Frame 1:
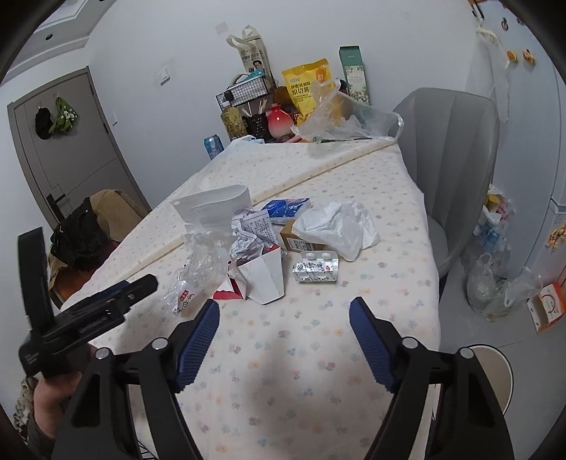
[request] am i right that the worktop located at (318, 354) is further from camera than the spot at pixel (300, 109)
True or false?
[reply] false
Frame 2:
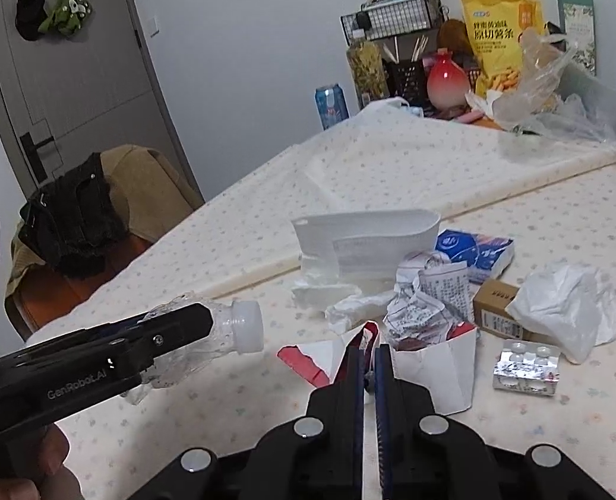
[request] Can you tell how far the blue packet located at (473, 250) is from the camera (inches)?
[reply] 11.3
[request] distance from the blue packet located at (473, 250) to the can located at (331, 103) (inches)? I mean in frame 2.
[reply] 23.0
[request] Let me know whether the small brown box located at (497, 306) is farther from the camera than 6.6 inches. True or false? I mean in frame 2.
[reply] true
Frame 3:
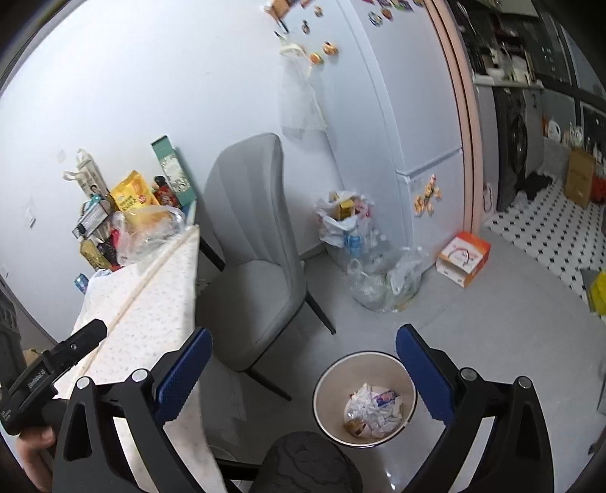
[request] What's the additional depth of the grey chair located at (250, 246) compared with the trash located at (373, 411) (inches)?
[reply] 14.6
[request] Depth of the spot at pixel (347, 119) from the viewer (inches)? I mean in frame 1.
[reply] 21.1
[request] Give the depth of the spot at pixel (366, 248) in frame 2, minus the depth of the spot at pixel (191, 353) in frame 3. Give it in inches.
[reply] 6.0
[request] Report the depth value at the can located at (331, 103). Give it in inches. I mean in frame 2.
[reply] 30.0
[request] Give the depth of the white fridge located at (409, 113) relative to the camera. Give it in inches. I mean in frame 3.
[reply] 24.9
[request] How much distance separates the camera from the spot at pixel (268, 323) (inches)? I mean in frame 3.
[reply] 26.9
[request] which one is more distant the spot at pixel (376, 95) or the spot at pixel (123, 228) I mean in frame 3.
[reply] spot at pixel (376, 95)
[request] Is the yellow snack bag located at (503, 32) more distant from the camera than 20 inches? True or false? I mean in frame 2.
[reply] true
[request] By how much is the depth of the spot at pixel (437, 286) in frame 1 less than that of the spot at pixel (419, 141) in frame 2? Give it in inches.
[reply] 14.4
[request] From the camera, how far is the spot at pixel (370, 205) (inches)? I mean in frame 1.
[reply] 11.9
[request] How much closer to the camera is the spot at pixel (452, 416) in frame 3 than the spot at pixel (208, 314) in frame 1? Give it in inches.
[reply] 1.8
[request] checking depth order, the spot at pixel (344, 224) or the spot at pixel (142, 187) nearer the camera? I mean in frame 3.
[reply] spot at pixel (142, 187)
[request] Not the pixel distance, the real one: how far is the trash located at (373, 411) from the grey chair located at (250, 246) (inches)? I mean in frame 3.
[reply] 29.6
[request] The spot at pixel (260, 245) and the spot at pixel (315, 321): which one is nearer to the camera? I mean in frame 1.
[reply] spot at pixel (315, 321)
